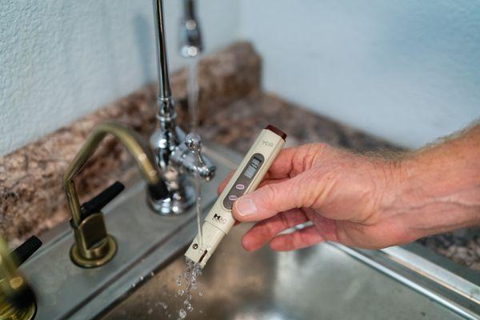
<question>What's the real length of the faucet base @ x=94, y=261, longest dimension?</question>
<answer>Around 0.048 m, longest side.</answer>
<question>Before the grasp: does the metal lever handle @ x=102, y=199 fit within a 0.03 m grip aperture? Answer yes or no.</question>
<answer>Yes.</answer>
<question>what depth is the metal lever handle @ x=102, y=199 at</question>
<answer>I'd estimate 0.676 m.</answer>
